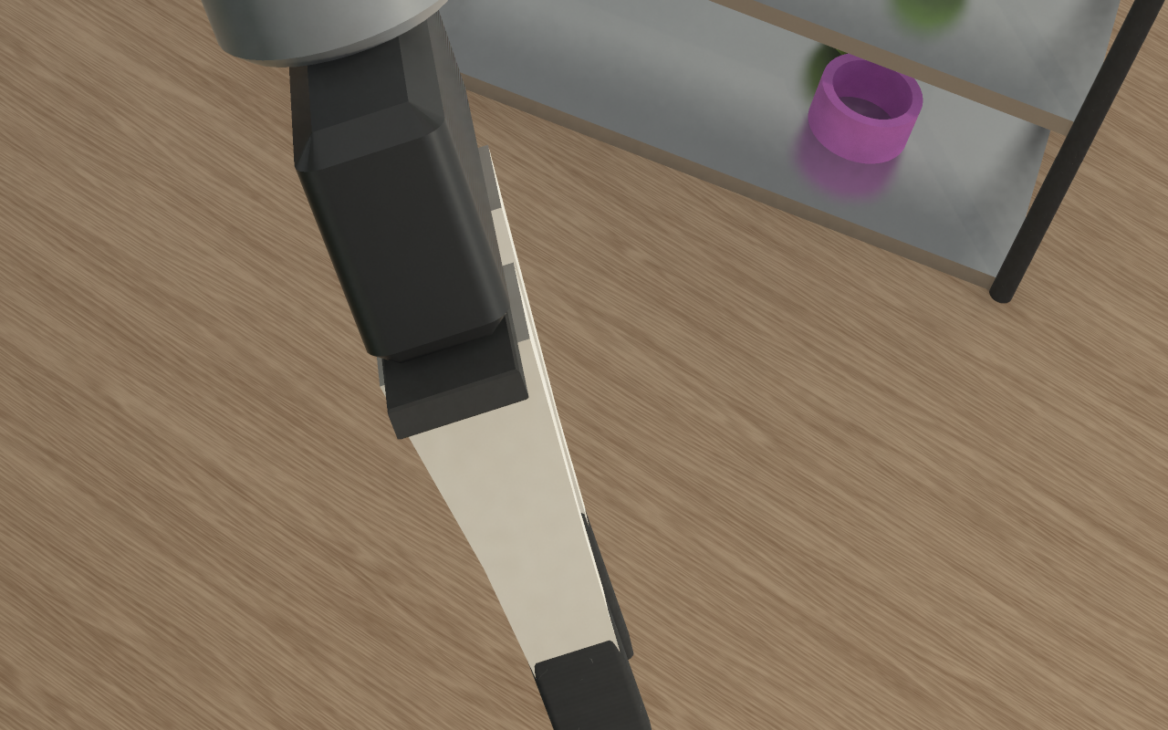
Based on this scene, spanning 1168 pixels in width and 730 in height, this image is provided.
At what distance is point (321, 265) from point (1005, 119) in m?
0.690

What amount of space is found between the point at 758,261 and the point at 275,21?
1.852 metres

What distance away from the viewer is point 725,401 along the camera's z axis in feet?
7.043

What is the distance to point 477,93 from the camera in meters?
2.317

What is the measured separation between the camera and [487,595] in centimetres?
197.2

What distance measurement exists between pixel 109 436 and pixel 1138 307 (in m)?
0.939

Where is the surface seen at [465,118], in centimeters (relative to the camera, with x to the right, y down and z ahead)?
(-2.1, -4.5, 46.4)

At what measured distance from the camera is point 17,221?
2.112 meters

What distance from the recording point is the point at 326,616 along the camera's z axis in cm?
193.0

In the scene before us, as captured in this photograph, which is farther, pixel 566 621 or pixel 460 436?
pixel 566 621

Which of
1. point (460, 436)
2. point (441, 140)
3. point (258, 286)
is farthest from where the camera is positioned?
point (258, 286)

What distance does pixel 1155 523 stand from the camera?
216.0 centimetres

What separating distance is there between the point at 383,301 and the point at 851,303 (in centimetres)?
185.8

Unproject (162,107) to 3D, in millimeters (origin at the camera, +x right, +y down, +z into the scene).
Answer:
(-367, -225, 2227)

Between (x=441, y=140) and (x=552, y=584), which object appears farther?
(x=552, y=584)

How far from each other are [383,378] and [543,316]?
173.3cm

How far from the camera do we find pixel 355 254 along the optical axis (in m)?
0.406

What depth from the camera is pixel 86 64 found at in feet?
7.349

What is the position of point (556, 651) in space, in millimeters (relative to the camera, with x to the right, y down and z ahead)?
(-5, 54, 485)

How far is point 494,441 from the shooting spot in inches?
17.55

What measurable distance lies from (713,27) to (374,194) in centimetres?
203.9

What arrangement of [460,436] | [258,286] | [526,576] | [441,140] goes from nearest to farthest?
[441,140] → [460,436] → [526,576] → [258,286]

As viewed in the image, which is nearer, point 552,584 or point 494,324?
point 494,324
